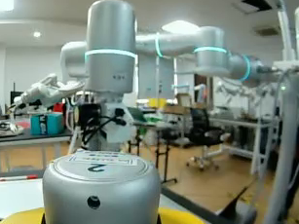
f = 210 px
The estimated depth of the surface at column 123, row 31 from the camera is 37 cm.
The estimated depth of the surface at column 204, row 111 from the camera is 354 cm.
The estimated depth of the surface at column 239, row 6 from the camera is 297 cm.
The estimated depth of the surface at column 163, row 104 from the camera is 526 cm.
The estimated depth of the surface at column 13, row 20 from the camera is 295 cm.
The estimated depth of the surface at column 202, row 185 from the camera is 240 cm.
